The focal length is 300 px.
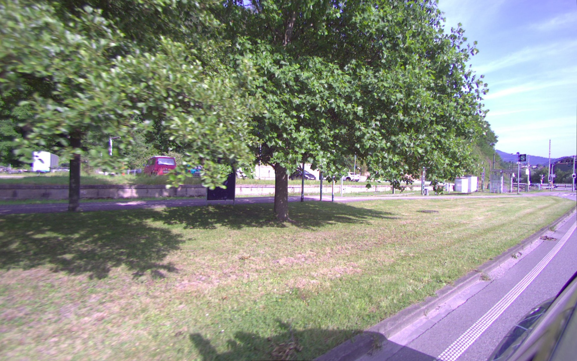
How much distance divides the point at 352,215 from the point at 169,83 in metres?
10.7

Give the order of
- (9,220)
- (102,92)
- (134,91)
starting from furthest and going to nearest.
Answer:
(9,220)
(134,91)
(102,92)

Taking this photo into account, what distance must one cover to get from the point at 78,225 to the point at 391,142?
8.85m

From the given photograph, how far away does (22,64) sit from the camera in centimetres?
214

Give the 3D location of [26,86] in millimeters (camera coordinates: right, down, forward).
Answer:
(-1991, -670, 2302)

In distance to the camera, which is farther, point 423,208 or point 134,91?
point 423,208

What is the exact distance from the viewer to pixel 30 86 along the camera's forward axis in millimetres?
2402

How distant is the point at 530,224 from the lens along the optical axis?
9.45m

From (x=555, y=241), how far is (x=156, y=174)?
2313cm

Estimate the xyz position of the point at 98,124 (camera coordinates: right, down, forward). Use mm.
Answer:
(-1481, -401, 2373)

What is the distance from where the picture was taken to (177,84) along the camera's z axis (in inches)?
109

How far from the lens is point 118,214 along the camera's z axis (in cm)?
1015

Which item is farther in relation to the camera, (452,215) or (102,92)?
(452,215)

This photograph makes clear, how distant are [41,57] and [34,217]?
9087 mm

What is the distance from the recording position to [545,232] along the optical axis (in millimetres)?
8435

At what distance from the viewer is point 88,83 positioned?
219 centimetres

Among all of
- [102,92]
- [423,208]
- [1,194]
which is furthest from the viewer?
[1,194]

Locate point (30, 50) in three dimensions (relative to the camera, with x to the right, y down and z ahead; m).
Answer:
(-1.91, -0.91, 2.25)

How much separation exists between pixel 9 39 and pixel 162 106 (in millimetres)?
1180

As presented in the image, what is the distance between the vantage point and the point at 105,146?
2.52m

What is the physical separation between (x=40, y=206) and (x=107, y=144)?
11307 millimetres

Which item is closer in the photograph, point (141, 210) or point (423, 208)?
point (141, 210)

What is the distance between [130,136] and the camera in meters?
2.52
